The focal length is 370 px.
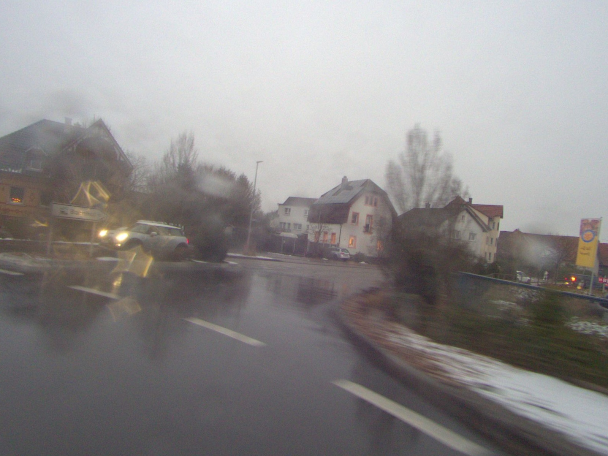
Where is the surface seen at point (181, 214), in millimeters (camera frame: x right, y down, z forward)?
(-7555, -797, 23156)

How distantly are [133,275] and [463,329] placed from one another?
1042 centimetres

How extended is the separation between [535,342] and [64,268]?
11.1m

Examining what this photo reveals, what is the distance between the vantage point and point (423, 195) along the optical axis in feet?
40.7

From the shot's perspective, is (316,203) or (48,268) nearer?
(48,268)

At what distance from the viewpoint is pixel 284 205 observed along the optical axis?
7249 centimetres

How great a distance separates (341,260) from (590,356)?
39.0 m

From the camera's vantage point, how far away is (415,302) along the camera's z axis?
8416 mm

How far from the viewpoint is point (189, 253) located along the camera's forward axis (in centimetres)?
1474

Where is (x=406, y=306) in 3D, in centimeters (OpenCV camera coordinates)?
(228, 168, 827)

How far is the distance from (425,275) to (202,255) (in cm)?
949

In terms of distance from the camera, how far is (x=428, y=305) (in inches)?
354

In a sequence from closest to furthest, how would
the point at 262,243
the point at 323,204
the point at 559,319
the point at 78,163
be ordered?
the point at 559,319, the point at 78,163, the point at 262,243, the point at 323,204

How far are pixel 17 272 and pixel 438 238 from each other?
11.4 metres

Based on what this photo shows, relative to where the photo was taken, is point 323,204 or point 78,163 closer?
point 78,163

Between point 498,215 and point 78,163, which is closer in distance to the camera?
point 78,163

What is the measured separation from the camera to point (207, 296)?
15850 mm

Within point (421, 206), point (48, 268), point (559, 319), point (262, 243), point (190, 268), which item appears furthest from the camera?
point (262, 243)

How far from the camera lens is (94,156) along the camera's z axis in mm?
21078

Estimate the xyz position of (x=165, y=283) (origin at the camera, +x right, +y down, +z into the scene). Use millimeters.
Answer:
(-5016, 1925, 13551)

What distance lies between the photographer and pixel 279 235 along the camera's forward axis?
5173 centimetres

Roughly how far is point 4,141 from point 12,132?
1193 millimetres

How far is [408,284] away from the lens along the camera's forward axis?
10.4 metres
